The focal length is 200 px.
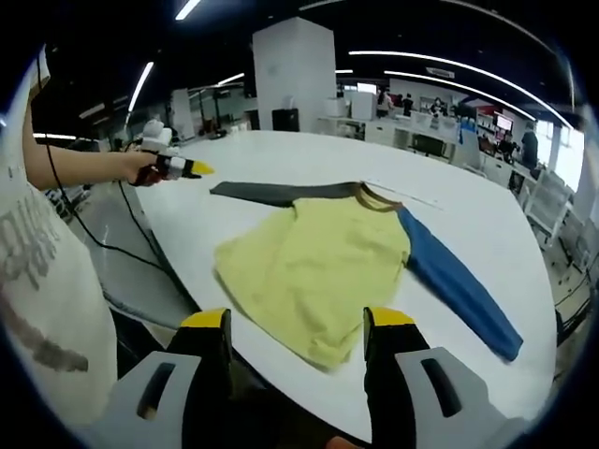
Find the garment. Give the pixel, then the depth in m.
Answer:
(314, 267), 0.325 m

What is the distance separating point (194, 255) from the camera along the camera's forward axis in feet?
1.184

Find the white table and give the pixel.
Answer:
(487, 229)

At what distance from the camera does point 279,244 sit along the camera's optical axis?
0.376 m

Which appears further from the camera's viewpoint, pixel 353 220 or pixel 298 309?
pixel 353 220

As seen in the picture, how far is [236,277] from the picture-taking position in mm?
310

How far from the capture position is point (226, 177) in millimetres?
704

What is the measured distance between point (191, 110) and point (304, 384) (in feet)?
21.582

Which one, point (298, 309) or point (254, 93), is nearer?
point (298, 309)

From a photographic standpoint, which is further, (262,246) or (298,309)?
(262,246)

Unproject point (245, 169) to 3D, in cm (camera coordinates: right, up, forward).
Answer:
(-20.3, 21.6, 74.9)

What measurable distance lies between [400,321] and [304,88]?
3.318 m

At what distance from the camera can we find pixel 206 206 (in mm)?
528

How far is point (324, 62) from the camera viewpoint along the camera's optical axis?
8.394 ft

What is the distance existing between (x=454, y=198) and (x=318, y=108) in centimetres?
300.4

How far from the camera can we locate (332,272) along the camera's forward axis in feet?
1.023

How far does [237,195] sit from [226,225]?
15.1 cm

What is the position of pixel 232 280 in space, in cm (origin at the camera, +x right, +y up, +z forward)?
(-10.6, -9.2, 30.5)

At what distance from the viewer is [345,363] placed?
7.47 inches
